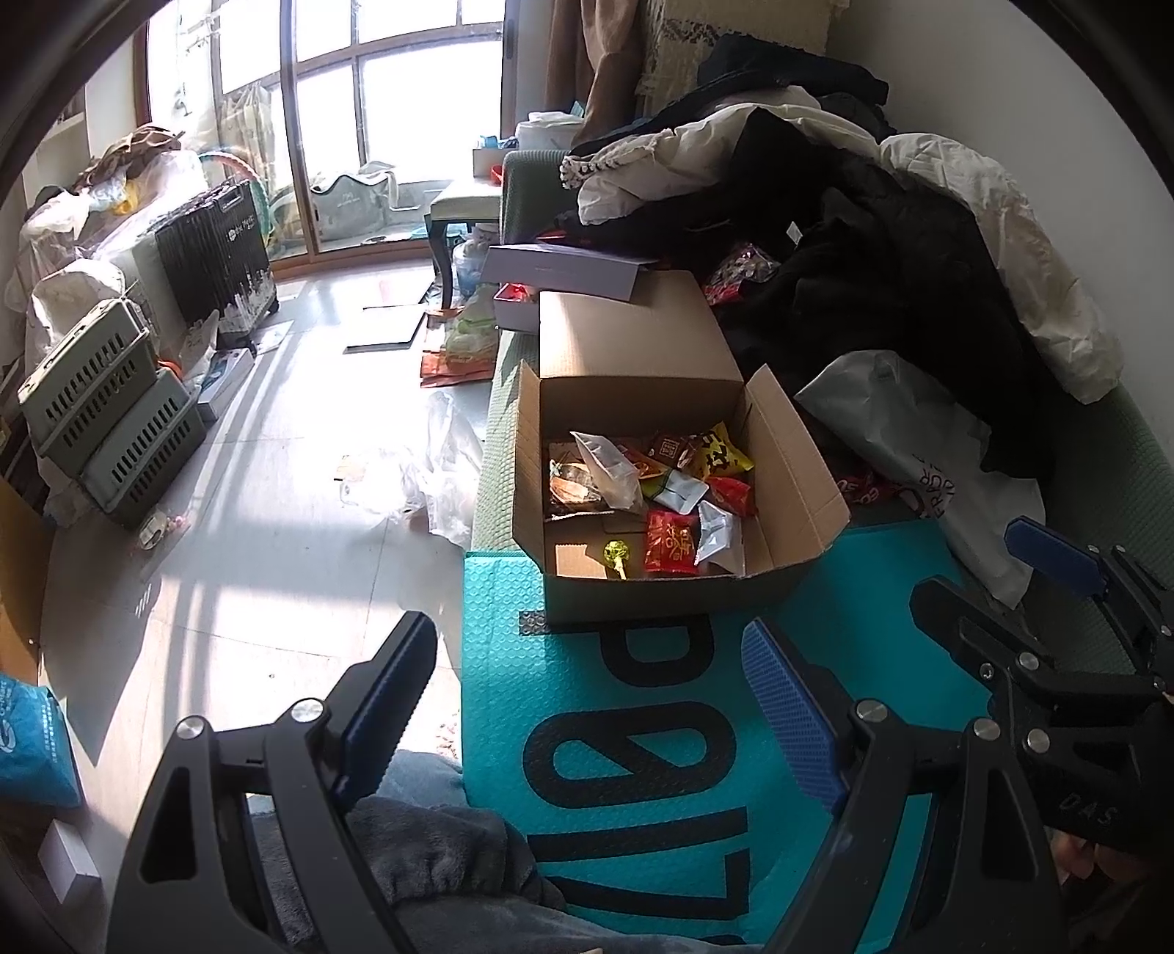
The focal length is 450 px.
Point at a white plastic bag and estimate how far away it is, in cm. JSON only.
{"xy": [886, 409], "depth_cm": 43.5}
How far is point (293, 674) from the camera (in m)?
0.684
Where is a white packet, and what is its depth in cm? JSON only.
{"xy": [613, 475], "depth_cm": 41.5}
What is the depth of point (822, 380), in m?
0.451
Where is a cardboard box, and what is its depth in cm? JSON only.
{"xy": [650, 365], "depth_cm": 47.5}
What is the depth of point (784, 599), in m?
0.395
